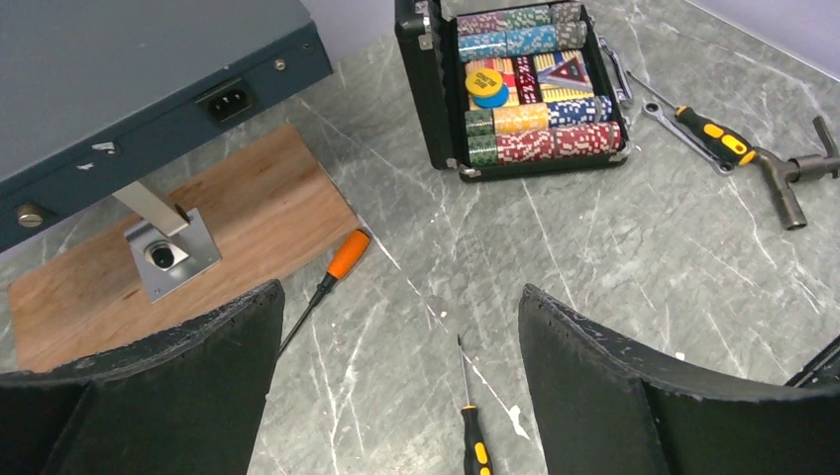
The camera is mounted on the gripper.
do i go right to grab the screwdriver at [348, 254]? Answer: No.
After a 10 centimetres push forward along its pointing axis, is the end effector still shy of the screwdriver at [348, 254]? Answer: Yes.
